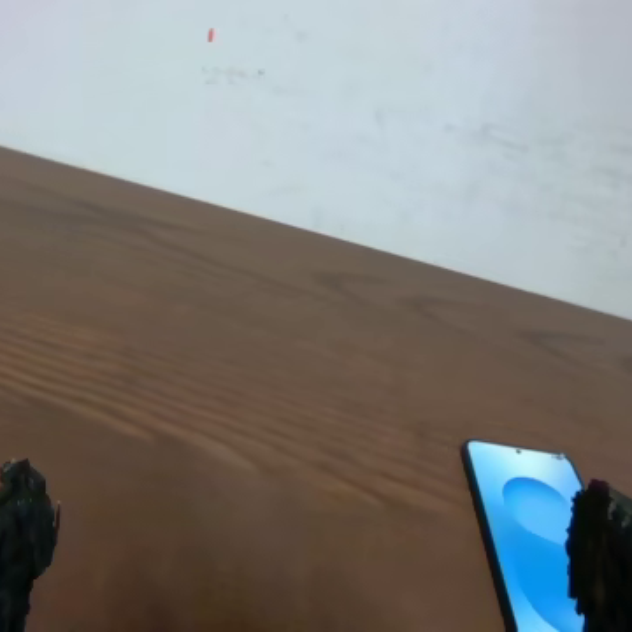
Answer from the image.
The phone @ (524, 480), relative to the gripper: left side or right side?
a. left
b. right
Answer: b. right
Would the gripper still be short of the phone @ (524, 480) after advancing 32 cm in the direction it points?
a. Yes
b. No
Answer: b. No
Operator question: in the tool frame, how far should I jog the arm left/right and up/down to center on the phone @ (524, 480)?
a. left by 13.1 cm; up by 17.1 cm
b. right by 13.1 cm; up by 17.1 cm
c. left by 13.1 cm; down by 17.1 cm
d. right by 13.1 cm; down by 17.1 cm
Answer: d. right by 13.1 cm; down by 17.1 cm
